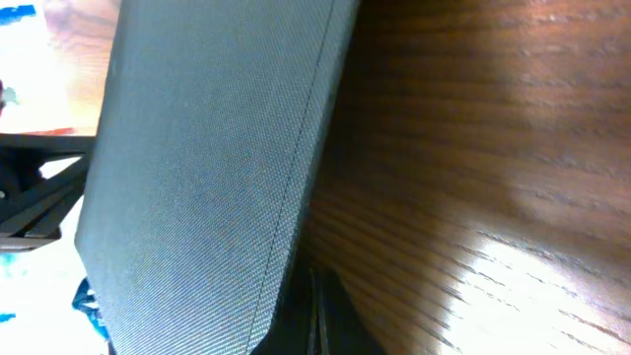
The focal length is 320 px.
How far back from the lens is the point at (454, 124)? Round it.
9 centimeters
Checking: how far is the point at (63, 58) from my camera right now? Round it.
58 centimeters
Check: the point at (414, 38) nearer than 16 centimeters to camera? True or false?
true
Has the point at (512, 106) got more than 3.8 centimeters of space between it and the camera? True or false?
true
In this picture, how far from the camera is the point at (233, 249)? Round it.
9 centimeters
What depth would a depth sensor at the camera report for the point at (583, 329)? Round it.
8 centimeters
